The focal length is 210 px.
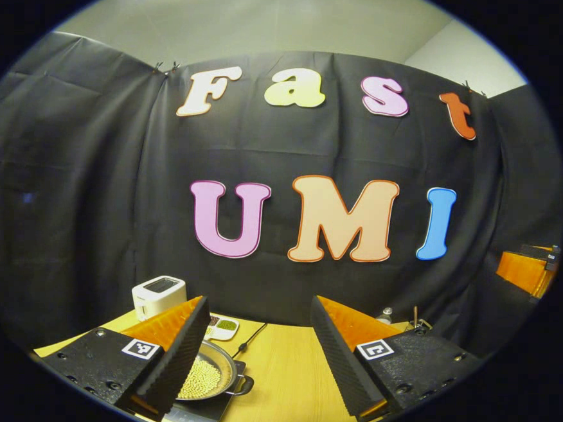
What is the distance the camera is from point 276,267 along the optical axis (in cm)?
64.1

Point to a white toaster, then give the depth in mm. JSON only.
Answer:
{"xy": [159, 296], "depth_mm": 499}

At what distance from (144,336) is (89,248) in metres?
0.77

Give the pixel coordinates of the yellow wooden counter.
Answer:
(286, 384)

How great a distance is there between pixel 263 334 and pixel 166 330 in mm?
643

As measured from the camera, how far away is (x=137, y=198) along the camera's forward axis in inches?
27.73

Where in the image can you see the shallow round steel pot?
(209, 378)

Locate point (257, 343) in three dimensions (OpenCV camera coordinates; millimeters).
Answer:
(-65, 482, 526)

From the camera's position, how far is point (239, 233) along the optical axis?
2.147 feet

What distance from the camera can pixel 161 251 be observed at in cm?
69.3

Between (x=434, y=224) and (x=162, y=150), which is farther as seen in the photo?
(x=162, y=150)

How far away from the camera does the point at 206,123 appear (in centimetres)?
67.2

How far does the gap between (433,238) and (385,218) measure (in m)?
0.22

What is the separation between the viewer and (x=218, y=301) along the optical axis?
668 millimetres

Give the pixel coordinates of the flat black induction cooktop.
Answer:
[202,411]

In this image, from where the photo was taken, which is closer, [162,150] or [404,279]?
[404,279]

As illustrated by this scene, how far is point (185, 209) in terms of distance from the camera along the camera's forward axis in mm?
686

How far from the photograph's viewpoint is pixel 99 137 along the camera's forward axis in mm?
503

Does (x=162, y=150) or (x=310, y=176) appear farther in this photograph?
(x=162, y=150)

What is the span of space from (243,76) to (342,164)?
563 millimetres

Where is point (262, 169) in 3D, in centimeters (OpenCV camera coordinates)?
(-5.9, -15.1, 63.7)
